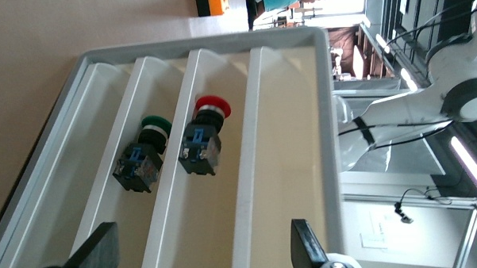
> Please tell me how far I should go up or down in the end effector's frame to center on the red-capped button seen at 207,127. Report lengths in millimeters. Roughly is fine.
up: 37
> How far away along the pointing direction is the red-capped button seen at 207,127 from the gripper fingertips? Report lengths in millimeters. Roughly is fine. Digits only.
133
